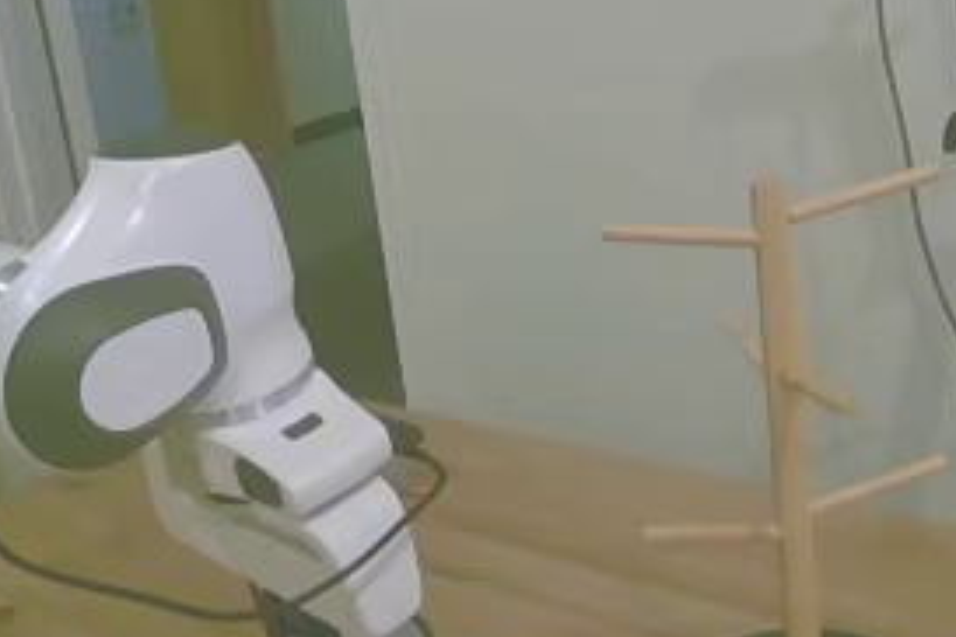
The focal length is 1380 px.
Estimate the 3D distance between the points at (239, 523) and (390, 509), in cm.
10.3
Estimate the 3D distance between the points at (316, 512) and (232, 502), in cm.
6.6
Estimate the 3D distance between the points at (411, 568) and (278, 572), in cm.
8.2
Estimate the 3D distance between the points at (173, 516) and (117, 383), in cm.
22.3
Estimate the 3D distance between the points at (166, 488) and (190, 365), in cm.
19.3
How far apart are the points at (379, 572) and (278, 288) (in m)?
0.147
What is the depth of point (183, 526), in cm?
79.1
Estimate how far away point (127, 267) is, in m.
0.617
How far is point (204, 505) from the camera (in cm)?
76.0
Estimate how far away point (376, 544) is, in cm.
67.1
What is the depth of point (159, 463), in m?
0.782
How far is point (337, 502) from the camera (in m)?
0.670
